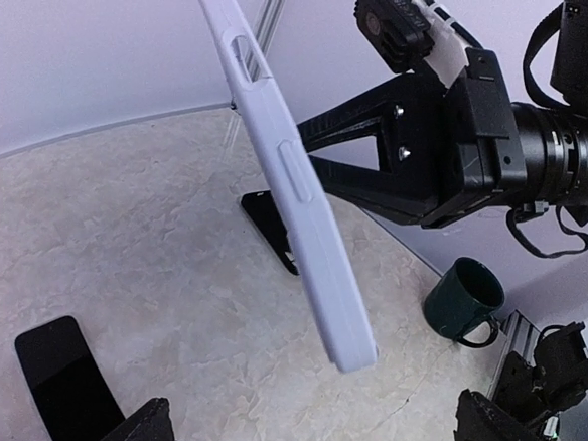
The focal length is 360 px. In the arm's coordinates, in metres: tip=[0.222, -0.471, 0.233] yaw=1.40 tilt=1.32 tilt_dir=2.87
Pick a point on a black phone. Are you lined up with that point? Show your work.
Black phone: pixel (78, 407)
Where the gripper would land if lowered straight down: below the image
Offset right in the image: about -0.129 m
Offset up in the image: about 0.048 m
Image right, in the arm's axes = (cos(yaw), sin(yaw)) = (cos(1.40), sin(1.40)) = (0.170, 0.985)
Image up, in the arm's axes = (-sin(yaw), cos(yaw)) = (-0.985, 0.170)
Move = offset right * image right + offset up * image up = -0.129 * (0.170, 0.985) + 0.048 * (-0.985, 0.170) = (-0.069, -0.119) m
New position = tip + move = (0.222, -0.471) + (-0.069, -0.119) = (0.153, -0.590) m
Length of the move = sqrt((-0.069)^2 + (-0.119)^2) = 0.138 m
Lined up (within 0.02 m)? 0.138 >= 0.02, so no
